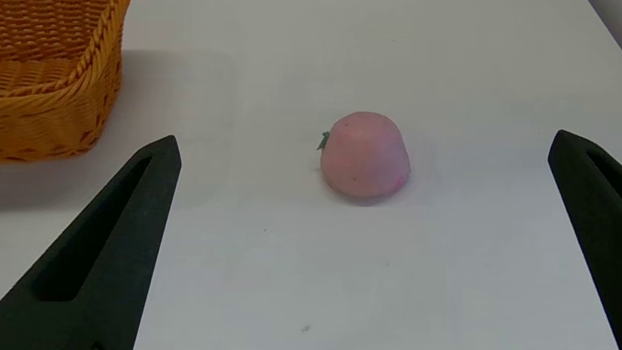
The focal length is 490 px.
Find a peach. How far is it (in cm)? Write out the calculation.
Location: (365, 156)
Opposite edges: (348, 115), (377, 200)
Span in the image = sqrt((377 - 348)^2 + (200 - 115)^2) = 90 px
Real span ≈ 6.2 cm
Distance from the camera = focal length * real span / span in the image = 490 * 6.2 / 90 = 33.8 cm
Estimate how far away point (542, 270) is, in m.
0.297
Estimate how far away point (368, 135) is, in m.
0.318
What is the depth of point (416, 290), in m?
0.289
